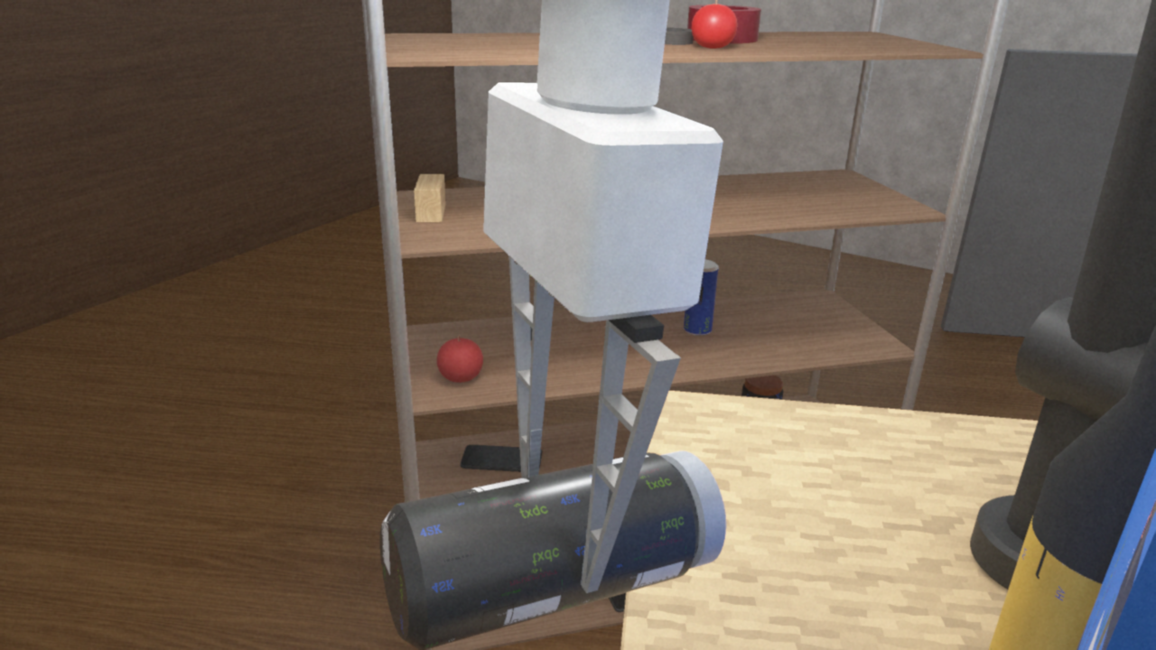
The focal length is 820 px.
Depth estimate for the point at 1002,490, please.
73.5 cm
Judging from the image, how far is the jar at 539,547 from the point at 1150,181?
42.5 cm
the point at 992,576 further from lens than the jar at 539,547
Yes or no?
yes
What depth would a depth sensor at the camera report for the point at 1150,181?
48.6 cm
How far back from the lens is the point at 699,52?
117.2 cm
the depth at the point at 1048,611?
44.3 cm
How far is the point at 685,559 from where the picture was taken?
36.8 cm
